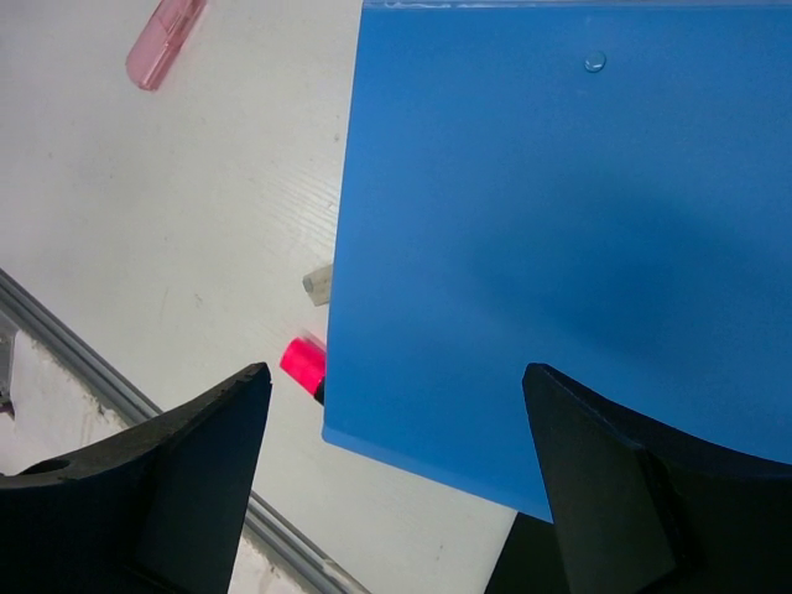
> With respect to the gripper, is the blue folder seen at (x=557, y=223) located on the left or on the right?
Right
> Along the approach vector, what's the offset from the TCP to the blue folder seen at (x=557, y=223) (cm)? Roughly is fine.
9 cm
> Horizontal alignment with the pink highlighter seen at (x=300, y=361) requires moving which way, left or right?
Left
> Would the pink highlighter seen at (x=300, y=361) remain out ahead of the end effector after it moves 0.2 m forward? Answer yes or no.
No
